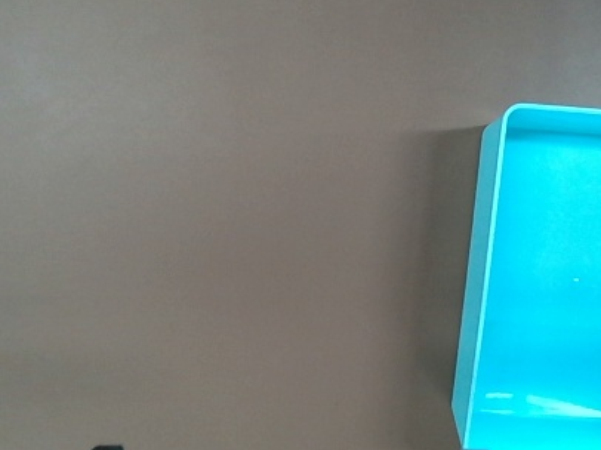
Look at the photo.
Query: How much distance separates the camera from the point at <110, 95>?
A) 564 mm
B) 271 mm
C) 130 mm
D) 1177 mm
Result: A
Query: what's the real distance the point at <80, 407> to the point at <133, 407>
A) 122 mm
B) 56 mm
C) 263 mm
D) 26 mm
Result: B
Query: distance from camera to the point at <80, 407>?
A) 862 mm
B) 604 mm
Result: B
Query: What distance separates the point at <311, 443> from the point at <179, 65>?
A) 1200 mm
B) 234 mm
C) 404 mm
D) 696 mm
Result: C
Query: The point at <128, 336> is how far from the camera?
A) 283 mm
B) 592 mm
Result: B
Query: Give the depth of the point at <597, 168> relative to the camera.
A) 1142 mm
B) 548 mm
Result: B
